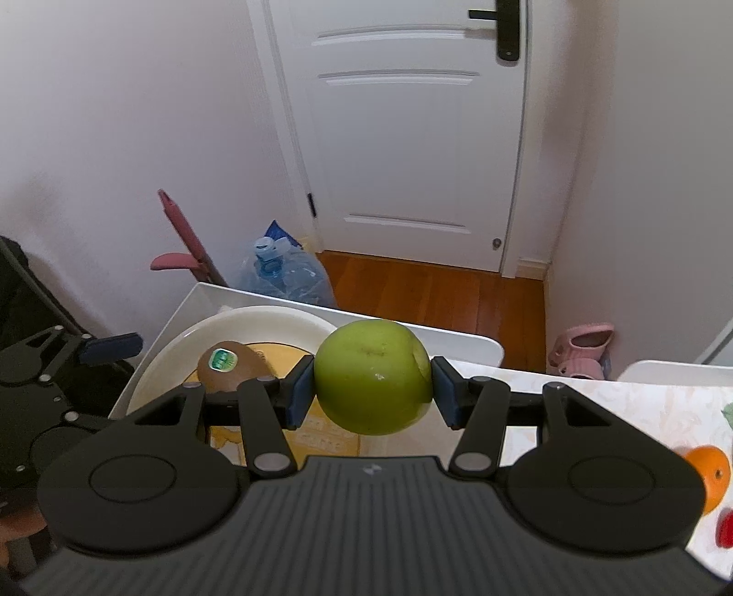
- If you measured straight from the green apple near (x=372, y=376) to the point at (x=327, y=355) with a ruler, what would you get?
- Around 20mm
- please estimate depth for the point at (x=621, y=153)
- Around 544mm
- Compare the depth of the point at (x=327, y=355) and the point at (x=250, y=276); which is closer to the camera?
- The point at (x=327, y=355)
- Please estimate how far the point at (x=250, y=276) lies from the point at (x=633, y=311).
- Around 885mm
- Estimate, in the real 3D scene, the distance from the point at (x=414, y=227) to the point at (x=621, y=153).
- Around 820mm
- Would you say the point at (x=302, y=342) sits under 200mm away from the camera?
- No
- Order the green apple near (x=372, y=376) and the point at (x=633, y=311) by distance to the camera: which is closest?
- The green apple near (x=372, y=376)
- Less than 2000mm from the camera: is that where the point at (x=414, y=227) is?
- Yes
